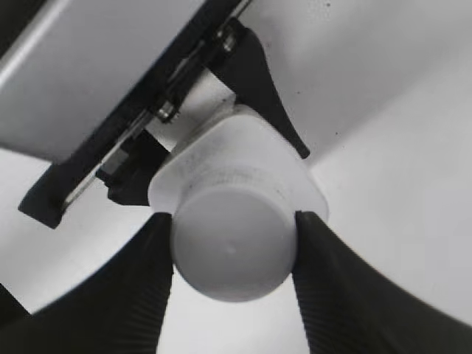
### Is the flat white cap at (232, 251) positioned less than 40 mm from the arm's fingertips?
Yes.

